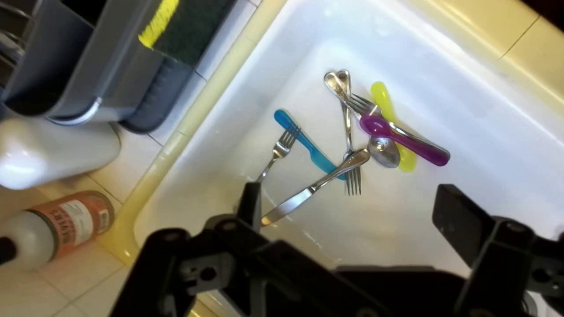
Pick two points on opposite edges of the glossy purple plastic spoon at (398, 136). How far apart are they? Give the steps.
True size ≈ 15.6 cm
Edges: (360, 119), (449, 159)
Size in the image = √((449 - 360)² + (159 - 119)²) = 98 px
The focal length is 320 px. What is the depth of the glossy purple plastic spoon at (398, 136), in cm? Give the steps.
Distance = focal length · true size / size in the image = 320 · 15.6 / 98 = 50.9 cm
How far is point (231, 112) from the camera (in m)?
0.47
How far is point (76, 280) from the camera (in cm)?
46.9
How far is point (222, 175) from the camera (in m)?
0.61
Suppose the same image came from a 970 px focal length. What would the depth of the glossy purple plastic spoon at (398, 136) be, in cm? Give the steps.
Distance = focal length · true size / size in the image = 970 · 15.6 / 98 = 154.4 cm
